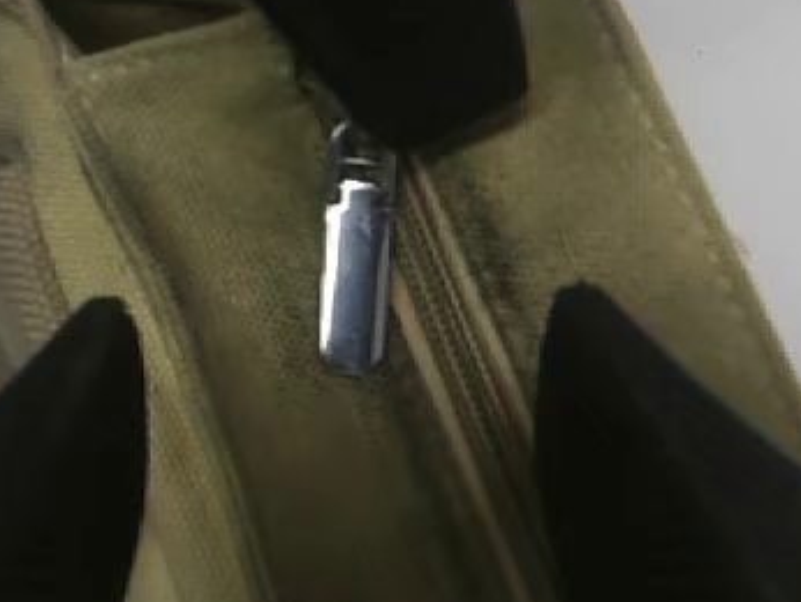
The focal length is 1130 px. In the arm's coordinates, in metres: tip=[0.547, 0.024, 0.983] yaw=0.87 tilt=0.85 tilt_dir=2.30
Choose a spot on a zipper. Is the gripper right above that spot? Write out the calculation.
Zipper: at (457, 311)
Where the gripper would land: (318, 422)
Gap right in the image ≈ 0.017 m
Gap up in the image ≈ 0.013 m
Image right, in the arm's axes = (cos(yaw), sin(yaw)) = (cos(0.87), sin(0.87)) = (0.645, 0.764)
Image up, in the arm's axes = (-sin(yaw), cos(yaw)) = (-0.764, 0.645)
Move = gap right × image right + gap up × image up = 0.017 × (0.645, 0.764) + 0.013 × (-0.764, 0.645) = (0.001, 0.021) m
Target = tip + move = (0.547, 0.024) + (0.001, 0.021) = (0.548, 0.045) m
Length of the move = √(0.001² + 0.021²) = 0.021 m
Lined up (within 0.02 m)? 0.021 ≥ 0.02, so no
